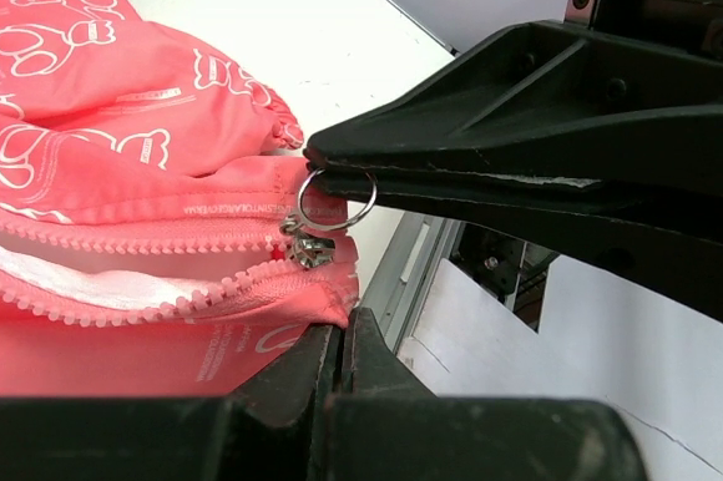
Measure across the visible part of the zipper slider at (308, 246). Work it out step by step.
Real size ≈ 1.7 cm
Endpoints: (281, 228), (330, 262)
Size in the image = √((330 - 281)² + (262 - 228)²) = 60 px
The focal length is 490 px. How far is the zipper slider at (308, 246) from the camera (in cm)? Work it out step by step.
Distance from the camera = focal length · real size / size in the image = 490 · 1.7 / 60 = 13.9 cm
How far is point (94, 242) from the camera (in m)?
0.148
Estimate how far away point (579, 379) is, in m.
0.466
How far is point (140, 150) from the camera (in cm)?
27.9
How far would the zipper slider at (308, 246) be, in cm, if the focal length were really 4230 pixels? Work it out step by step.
Distance from the camera = focal length · real size / size in the image = 4230 · 1.7 / 60 = 119.8 cm
